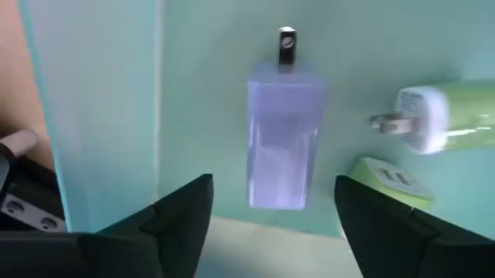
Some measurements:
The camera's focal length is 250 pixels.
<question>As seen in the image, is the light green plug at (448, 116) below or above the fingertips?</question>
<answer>above</answer>
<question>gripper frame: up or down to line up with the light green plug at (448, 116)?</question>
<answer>up</answer>
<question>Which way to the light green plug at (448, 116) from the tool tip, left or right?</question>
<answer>right</answer>
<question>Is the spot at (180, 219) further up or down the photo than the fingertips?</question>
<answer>down</answer>
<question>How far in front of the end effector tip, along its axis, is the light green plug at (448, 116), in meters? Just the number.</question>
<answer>0.009</answer>
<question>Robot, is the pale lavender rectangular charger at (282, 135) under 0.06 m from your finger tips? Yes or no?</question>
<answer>yes</answer>
